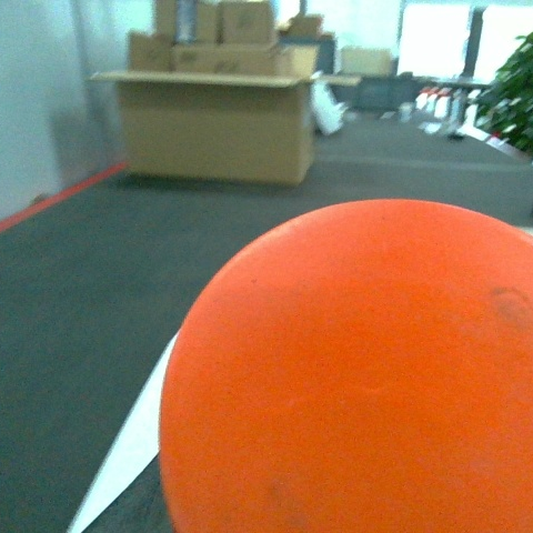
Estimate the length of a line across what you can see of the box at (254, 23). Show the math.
Actual span ≈ 12.2 cm
Opposite edges: (222, 23), (273, 23)
Span in pixels = 273 − 222 = 51 px
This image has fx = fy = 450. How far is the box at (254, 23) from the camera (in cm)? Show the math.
Distance = focal length × actual span ÷ span in pixels = 450 × 12.2 ÷ 51 = 107.6 cm
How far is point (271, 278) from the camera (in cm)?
7.0
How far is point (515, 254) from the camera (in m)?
0.071
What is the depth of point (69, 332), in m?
0.523
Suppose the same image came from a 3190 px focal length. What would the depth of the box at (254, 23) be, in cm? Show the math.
Distance = focal length × actual span ÷ span in pixels = 3190 × 12.2 ÷ 51 = 763.1 cm
